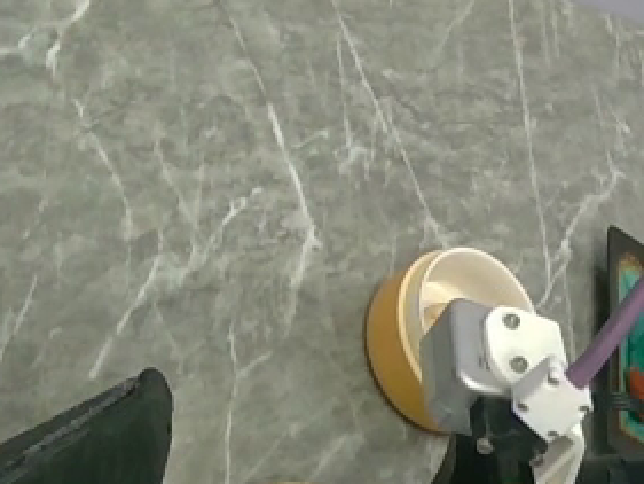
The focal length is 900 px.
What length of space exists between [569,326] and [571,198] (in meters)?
0.130

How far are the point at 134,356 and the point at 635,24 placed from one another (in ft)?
2.399

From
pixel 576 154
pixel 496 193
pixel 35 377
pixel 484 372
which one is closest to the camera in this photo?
pixel 484 372

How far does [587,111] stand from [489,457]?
59.4 centimetres

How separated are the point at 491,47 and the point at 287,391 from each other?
15.96 inches

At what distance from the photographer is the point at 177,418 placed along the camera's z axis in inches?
19.10

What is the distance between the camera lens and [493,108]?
29.83 inches

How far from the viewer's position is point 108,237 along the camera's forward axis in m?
0.505

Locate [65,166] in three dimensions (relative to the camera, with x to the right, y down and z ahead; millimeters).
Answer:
(-135, -40, 507)

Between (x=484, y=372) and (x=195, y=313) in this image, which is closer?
(x=484, y=372)

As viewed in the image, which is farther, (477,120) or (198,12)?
(477,120)

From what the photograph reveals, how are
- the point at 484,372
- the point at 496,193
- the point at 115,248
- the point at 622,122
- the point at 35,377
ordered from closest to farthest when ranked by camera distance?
the point at 484,372 < the point at 35,377 < the point at 115,248 < the point at 496,193 < the point at 622,122

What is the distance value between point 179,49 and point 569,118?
0.398m

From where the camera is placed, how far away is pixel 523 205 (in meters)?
0.732

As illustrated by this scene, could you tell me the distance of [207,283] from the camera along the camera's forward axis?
1.734 feet

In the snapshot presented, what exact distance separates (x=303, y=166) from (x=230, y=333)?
0.137m

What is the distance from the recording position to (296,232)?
58.1 cm

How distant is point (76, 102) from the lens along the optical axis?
526 millimetres

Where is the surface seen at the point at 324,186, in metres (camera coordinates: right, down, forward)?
(0.003, -0.036, 0.610)

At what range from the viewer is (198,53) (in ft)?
1.938

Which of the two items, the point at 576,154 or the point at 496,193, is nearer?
the point at 496,193

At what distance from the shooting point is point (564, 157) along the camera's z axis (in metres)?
0.793

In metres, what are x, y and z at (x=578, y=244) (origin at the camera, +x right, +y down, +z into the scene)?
(0.222, 0.002, 0.758)
